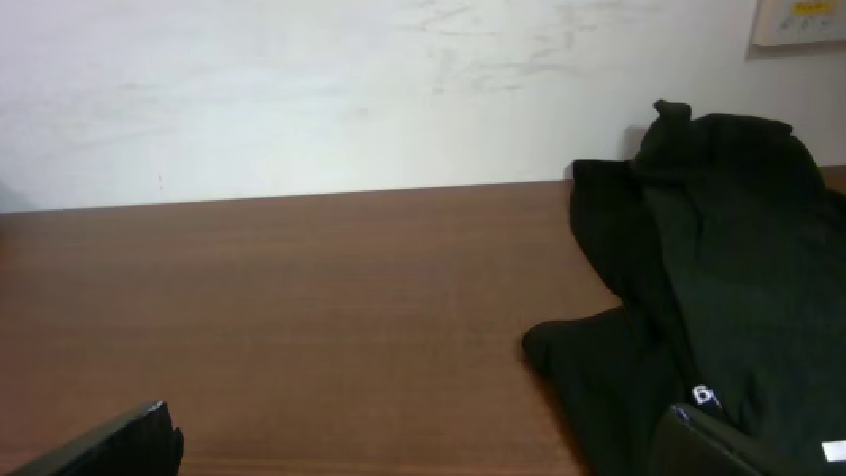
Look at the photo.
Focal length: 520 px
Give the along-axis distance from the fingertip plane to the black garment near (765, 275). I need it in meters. 0.268 m from the fingertips.
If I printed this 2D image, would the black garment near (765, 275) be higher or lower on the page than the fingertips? In the 2D image, the black garment near (765, 275) appears higher than the fingertips.
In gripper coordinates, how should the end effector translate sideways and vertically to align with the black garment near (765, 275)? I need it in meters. The in-plane displacement from the gripper axis to the black garment near (765, 275) amounts to 0.262 m right and 0.112 m down.
